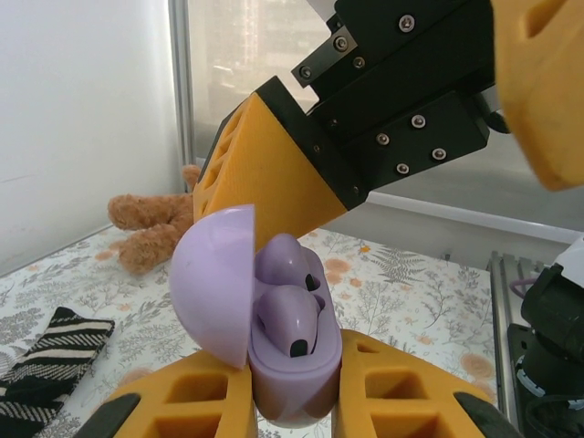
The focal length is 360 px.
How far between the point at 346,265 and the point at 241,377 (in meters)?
0.59

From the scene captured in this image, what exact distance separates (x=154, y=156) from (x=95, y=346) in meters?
0.55

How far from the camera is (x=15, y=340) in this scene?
44.5 centimetres

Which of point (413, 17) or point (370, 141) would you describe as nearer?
point (413, 17)

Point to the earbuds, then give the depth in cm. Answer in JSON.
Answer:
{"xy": [290, 319], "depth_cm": 7.2}

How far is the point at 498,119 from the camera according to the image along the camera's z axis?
0.12 metres

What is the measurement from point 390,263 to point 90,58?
0.68 m

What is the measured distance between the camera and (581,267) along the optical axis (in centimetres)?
34.5

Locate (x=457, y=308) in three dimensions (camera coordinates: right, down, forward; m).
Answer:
(0.260, 0.138, 0.548)

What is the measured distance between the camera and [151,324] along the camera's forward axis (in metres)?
0.48

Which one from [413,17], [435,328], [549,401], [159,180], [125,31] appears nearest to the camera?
[413,17]

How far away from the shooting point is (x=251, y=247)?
75 millimetres

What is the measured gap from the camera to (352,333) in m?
0.09

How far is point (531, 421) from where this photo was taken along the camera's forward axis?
364mm

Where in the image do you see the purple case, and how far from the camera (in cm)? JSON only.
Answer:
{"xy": [297, 384], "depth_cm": 6.9}

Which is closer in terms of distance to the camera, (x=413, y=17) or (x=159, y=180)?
(x=413, y=17)

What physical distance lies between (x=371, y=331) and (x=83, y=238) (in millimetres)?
590

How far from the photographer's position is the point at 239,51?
2.697ft

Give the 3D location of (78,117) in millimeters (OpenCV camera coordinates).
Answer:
(-398, -194, 677)
